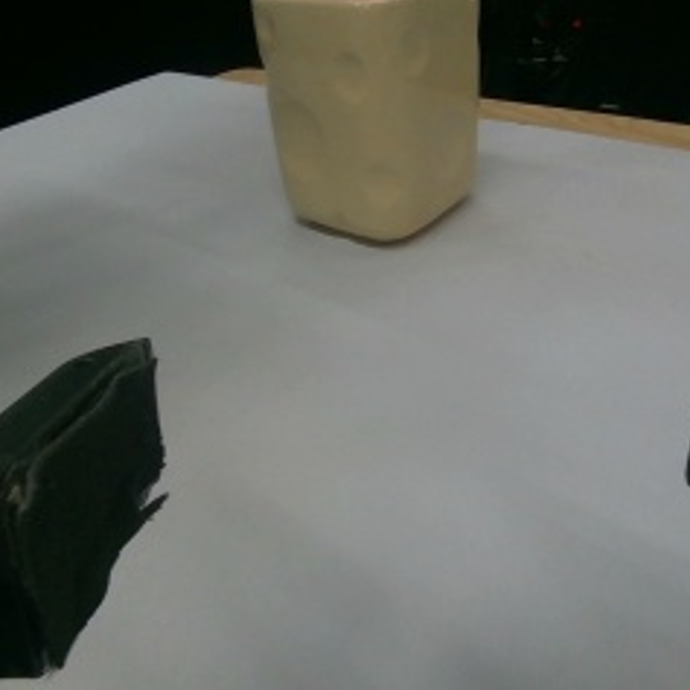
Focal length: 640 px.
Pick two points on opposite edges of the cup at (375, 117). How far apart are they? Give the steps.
True span ≈ 10.0 cm
Edge pixels: (272, 117), (478, 117)
Span in the image = 478 − 272 = 206 px
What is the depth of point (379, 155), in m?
0.277
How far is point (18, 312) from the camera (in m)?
0.299
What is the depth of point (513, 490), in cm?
18.9
